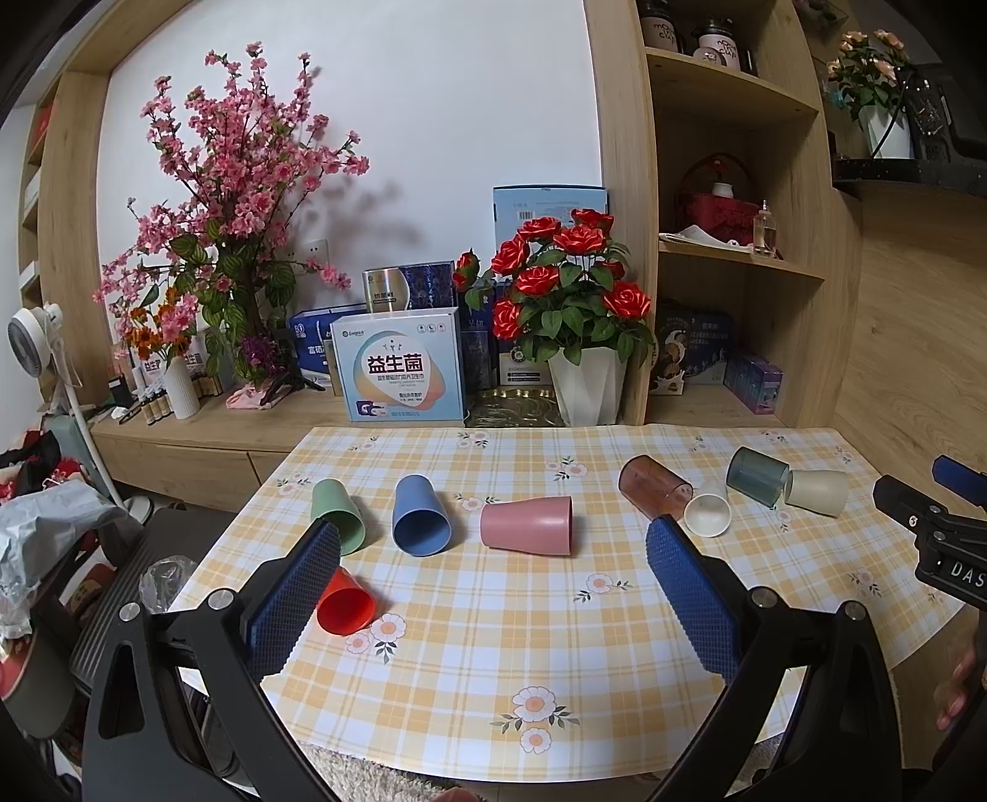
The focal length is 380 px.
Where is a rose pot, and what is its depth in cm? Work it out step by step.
Location: (587, 391)
Endpoints: (556, 391), (623, 383)
Apparent span = sqrt((623 - 556)^2 + (391 - 383)^2) = 67 px
Actual span ≈ 13.1 cm
Distance = focal length * actual span / apparent span = 380 * 13.1 / 67 = 74.3 cm
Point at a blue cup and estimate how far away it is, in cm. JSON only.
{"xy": [423, 530], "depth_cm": 47.0}
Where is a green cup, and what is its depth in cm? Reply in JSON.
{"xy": [330, 500], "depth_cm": 44.1}
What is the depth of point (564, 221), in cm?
79.0
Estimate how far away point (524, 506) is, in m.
0.43
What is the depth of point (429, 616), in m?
0.36
